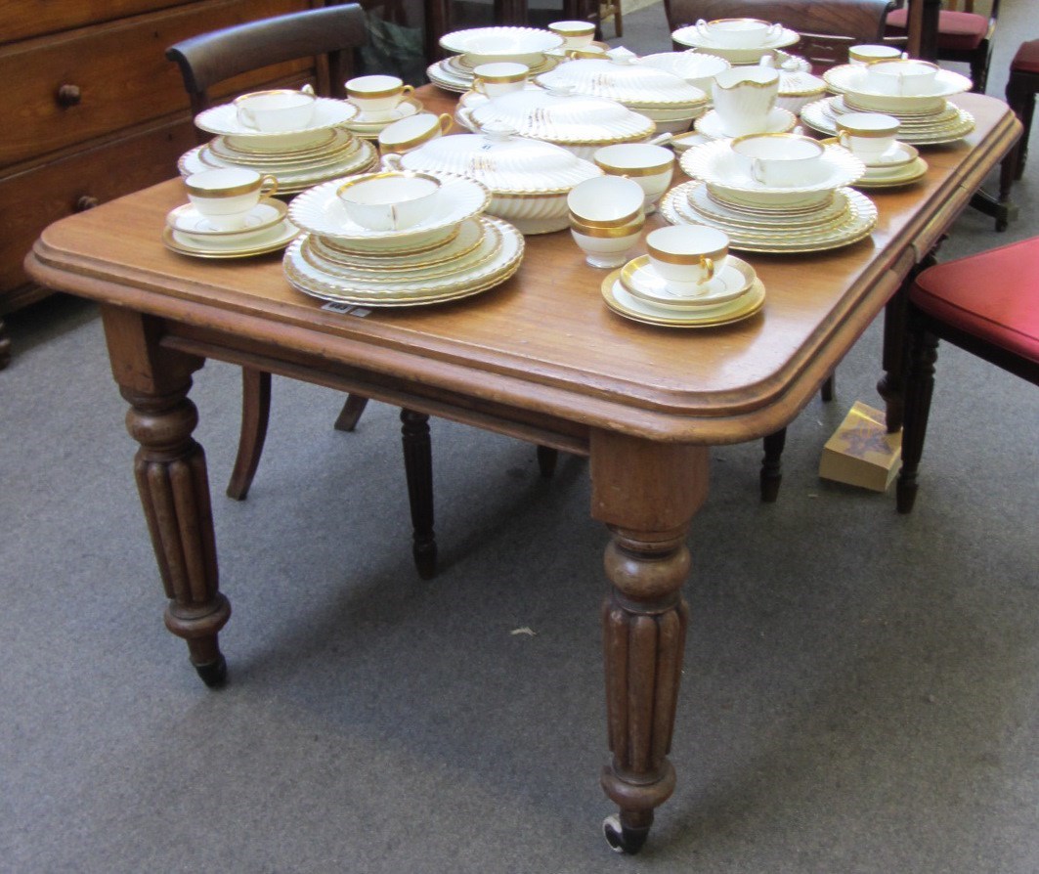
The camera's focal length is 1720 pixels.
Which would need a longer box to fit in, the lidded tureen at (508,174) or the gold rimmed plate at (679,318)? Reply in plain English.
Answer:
Comparing the real dimensions of the lidded tureen at (508,174) and the gold rimmed plate at (679,318), the bigger is the lidded tureen.
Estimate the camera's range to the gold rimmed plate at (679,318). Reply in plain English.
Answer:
The gold rimmed plate at (679,318) is at a depth of 177 cm.
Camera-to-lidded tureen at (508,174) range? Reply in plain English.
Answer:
The lidded tureen at (508,174) appears at a camera distance of 200 cm.
